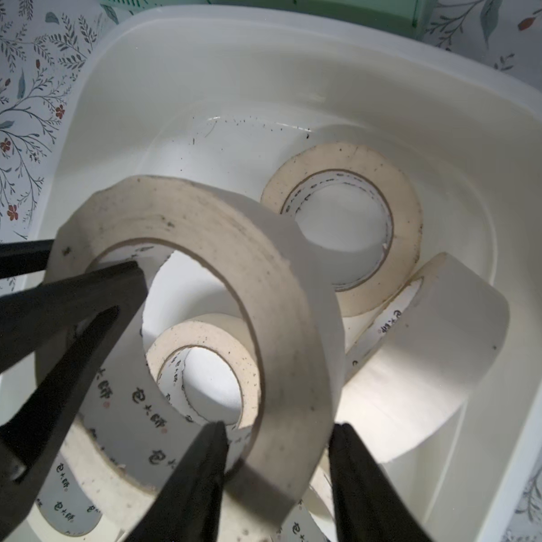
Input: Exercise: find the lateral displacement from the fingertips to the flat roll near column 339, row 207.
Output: 0.047 m right.
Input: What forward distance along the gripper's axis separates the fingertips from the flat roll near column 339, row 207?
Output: Approximately 0.183 m.
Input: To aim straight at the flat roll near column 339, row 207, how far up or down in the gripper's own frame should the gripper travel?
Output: 0.016 m up.
